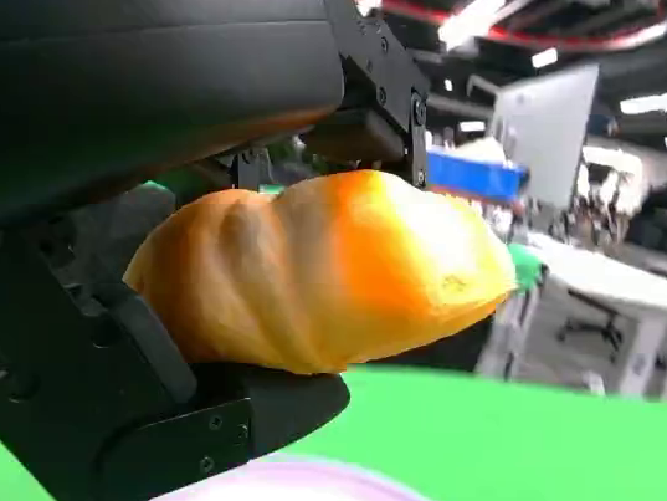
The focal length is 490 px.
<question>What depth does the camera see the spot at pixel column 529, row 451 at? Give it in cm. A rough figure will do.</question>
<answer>39 cm</answer>
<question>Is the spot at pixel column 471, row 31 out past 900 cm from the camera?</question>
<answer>no</answer>
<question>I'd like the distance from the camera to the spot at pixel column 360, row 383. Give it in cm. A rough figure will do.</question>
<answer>45 cm</answer>
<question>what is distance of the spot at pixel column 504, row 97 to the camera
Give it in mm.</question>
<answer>1518 mm</answer>
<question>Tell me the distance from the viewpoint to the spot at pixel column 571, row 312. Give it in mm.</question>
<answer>2992 mm</answer>
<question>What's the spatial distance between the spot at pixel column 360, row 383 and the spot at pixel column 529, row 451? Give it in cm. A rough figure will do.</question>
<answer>15 cm</answer>
